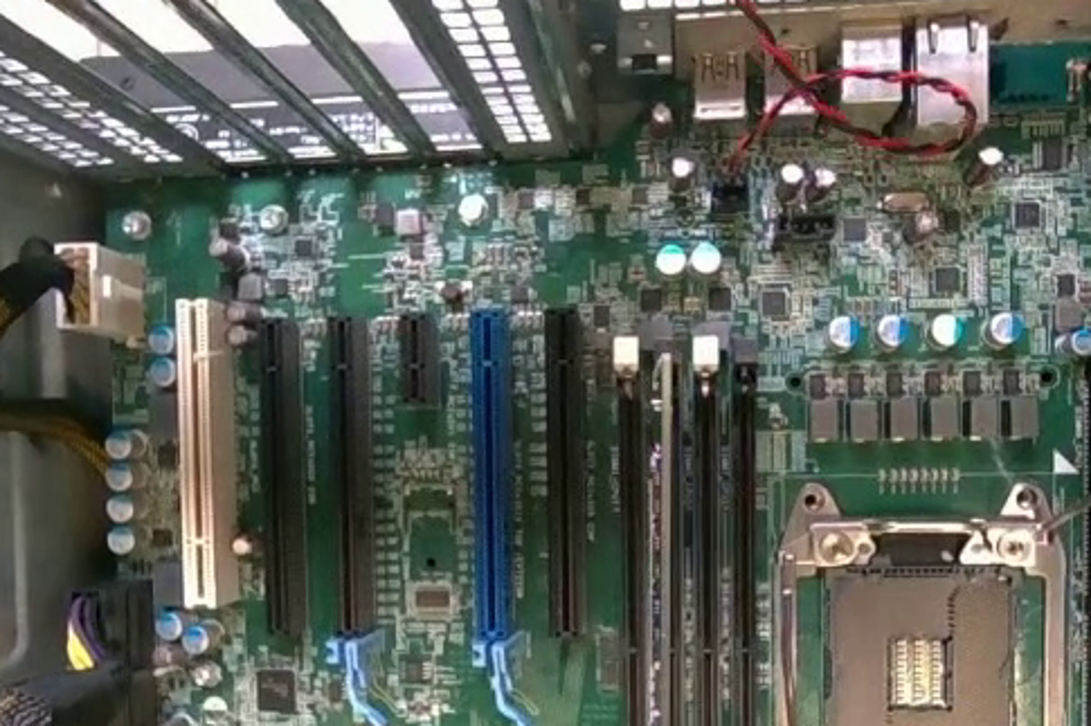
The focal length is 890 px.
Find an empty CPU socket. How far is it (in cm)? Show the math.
Location: (918, 657)
Opposite edges: (828, 674), (1013, 674)
Span in pixels = 1013 - 828 = 185 px
True span ≈ 4.9 cm
Distance from the camera = focal length × true span / span in pixels = 890 × 4.9 / 185 = 23.6 cm
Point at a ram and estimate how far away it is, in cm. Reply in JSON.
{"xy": [669, 569], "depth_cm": 24.4}
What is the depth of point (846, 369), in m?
0.242
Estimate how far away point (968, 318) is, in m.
0.238
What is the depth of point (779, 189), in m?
0.236
